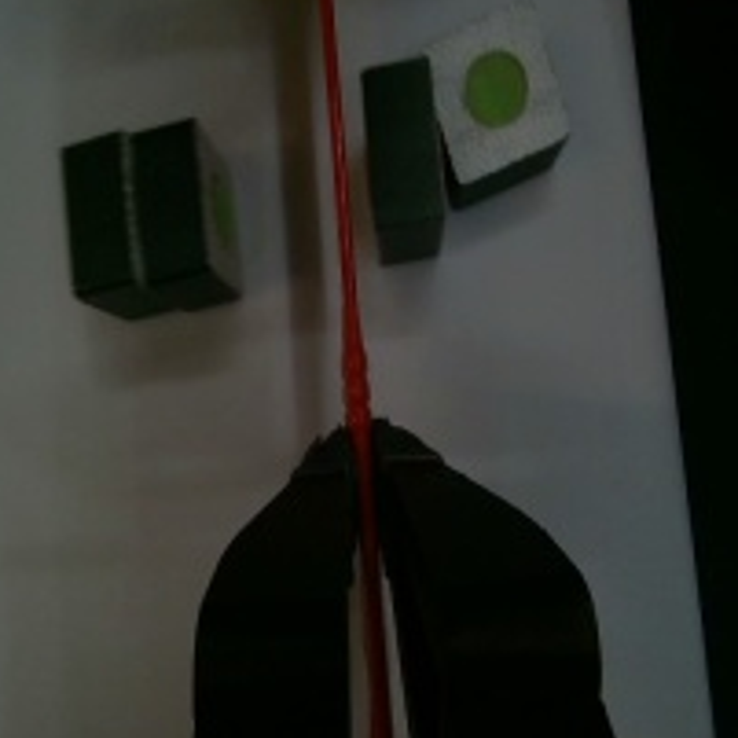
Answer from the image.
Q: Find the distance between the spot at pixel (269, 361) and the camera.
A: 8.7 inches
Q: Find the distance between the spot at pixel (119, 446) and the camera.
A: 8.7 inches
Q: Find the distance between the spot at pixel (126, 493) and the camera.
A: 8.6 inches
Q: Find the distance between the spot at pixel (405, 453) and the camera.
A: 4.4 inches
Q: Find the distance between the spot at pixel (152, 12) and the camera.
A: 9.4 inches
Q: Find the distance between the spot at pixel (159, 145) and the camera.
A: 7.0 inches
